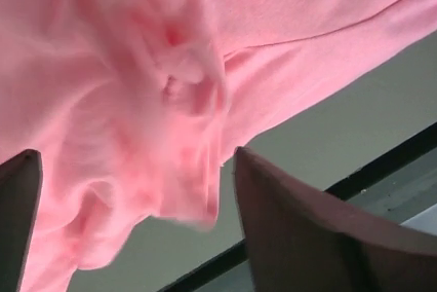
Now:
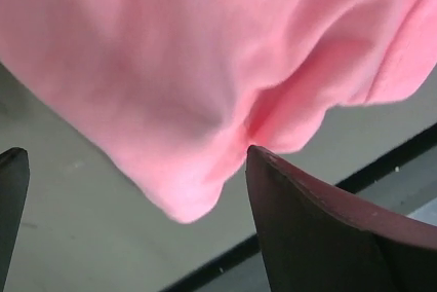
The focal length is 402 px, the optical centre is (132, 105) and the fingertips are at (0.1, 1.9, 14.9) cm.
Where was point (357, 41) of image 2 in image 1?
[101, 206]
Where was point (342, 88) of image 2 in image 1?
[106, 234]
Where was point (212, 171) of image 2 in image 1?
[42, 281]
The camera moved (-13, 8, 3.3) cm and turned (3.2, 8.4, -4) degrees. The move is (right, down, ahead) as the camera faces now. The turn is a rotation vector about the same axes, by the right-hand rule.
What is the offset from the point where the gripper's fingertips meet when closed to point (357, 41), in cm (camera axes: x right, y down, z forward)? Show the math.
In image 1: (101, 206)
Lens distortion: small
Without the rotation = (101, 206) rotated by (-3.2, -8.4, 4) degrees = (31, 228)
Shift in x = 31 − 357 = -326 px
Pixels from centre = 31 − 132 = -101 px
Depth = (focal length × move right − pixels from centre × move ahead) ÷ shift = (402 × (-13) − (-101) × 3.3) ÷ (-326) = (-5226 − (-333.3)) ÷ (-326) = -4892.7 ÷ (-326) = 15.0 cm
Right of the camera = (x − centre x) × depth ÷ focal length = (357 − 132) × 15.0 ÷ 402 = 8.4 cm
Down from the camera = (y − centre y) × depth ÷ focal length = (41 − 105) × 15.0 ÷ 402 = -2.4 cm
From the fingertips = (right, down, depth) − fingertips = (8.4, -2.4, 15.0) − (0.1, 1.9, 14.9) = (8.3, -4.3, 0.1) cm
Between the fingers? no
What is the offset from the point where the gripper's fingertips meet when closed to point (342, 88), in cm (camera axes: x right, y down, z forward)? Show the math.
In image 1: (106, 234)
Lens distortion: small
Without the rotation = (106, 234) rotated by (-3.2, -8.4, 4) degrees = (34, 258)
Shift in x = 34 − 342 = -308 px
Pixels from centre = 34 − 132 = -98 px
Depth = (focal length × move right − pixels from centre × move ahead) ÷ shift = (402 × (-13) − (-98) × 3.3) ÷ (-308) = (-5226 − (-323.4)) ÷ (-308) = -4902.6 ÷ (-308) = 15.9 cm
Right of the camera = (x − centre x) × depth ÷ focal length = (342 − 132) × 15.9 ÷ 402 = 8.3 cm
Down from the camera = (y − centre y) × depth ÷ focal length = (88 − 105) × 15.9 ÷ 402 = -0.7 cm
From the fingertips = (right, down, depth) − fingertips = (8.3, -0.7, 15.9) − (0.1, 1.9, 14.9) = (8.2, -2.6, 1.0) cm
Between the fingers? no
